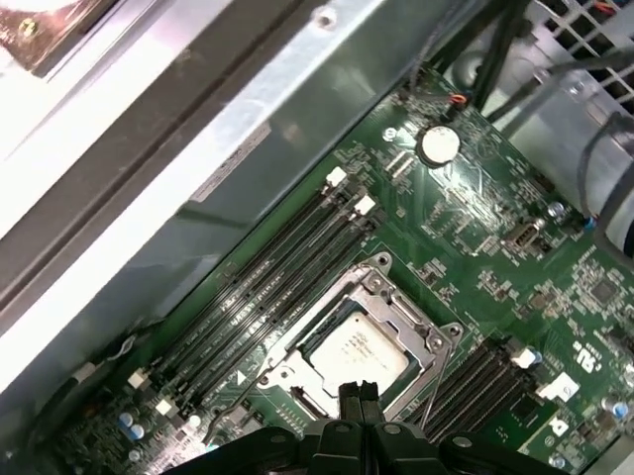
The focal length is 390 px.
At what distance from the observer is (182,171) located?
6.8 cm

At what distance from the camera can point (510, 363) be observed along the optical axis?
0.678 feet

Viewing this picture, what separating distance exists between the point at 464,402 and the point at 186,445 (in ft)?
0.511

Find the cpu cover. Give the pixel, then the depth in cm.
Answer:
(381,287), 21.0 cm

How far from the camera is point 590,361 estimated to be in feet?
0.708

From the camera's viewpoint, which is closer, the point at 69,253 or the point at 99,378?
the point at 69,253

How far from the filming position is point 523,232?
0.203 metres

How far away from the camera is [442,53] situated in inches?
9.02

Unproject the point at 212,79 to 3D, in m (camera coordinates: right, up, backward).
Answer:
(-0.018, 0.028, -0.067)

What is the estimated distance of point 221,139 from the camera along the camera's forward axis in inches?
2.68

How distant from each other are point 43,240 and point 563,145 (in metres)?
0.258

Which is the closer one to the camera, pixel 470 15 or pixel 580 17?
pixel 580 17

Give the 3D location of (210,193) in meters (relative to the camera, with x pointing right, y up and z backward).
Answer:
(-0.031, 0.015, -0.116)

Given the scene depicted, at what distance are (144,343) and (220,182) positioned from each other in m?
0.143

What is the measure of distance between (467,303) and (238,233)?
0.130 metres

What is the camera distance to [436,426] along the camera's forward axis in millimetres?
214

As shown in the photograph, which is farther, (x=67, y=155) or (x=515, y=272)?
(x=67, y=155)

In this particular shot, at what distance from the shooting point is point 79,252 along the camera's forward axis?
0.224 ft

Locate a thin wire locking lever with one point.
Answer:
[436,380]
